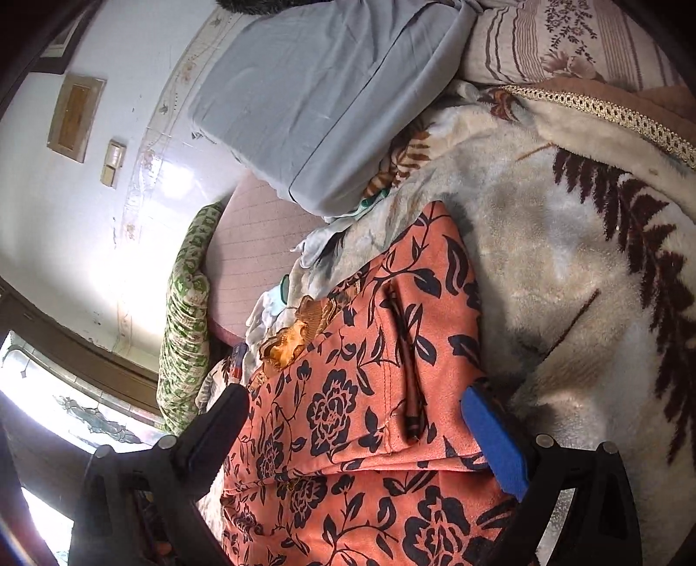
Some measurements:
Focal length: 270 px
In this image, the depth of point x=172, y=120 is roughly 50.3 centimeters.
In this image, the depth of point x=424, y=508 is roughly 11.4 centimeters.
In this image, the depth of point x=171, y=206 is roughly 69.8 centimeters.
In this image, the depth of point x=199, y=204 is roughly 71.7 centimeters.
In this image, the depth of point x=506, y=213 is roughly 15.3 centimeters.
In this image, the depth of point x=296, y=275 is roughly 44.0 centimeters.
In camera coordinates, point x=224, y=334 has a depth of 65.5 centimeters.
